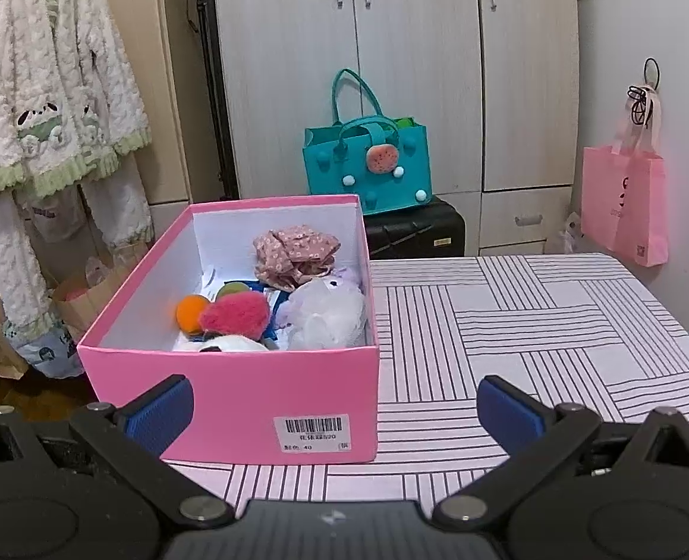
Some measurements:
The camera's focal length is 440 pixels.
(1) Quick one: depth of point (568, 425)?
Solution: 8.2 centimetres
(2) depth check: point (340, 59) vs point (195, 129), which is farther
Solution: Point (195, 129)
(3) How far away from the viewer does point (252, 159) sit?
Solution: 113.0 centimetres
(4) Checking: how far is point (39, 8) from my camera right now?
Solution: 65.7 centimetres
